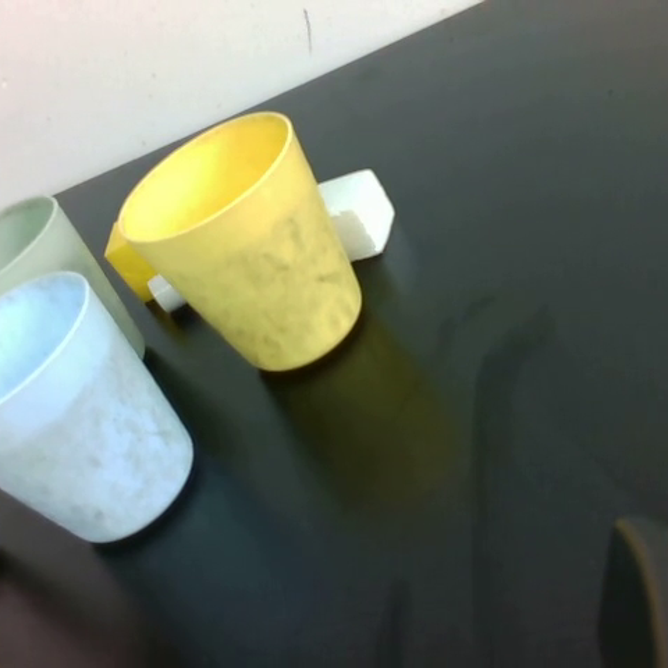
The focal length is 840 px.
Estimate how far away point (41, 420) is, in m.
0.281
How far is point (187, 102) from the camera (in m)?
0.614
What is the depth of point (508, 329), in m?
0.303
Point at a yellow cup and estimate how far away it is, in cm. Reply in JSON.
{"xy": [228, 219], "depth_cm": 29.9}
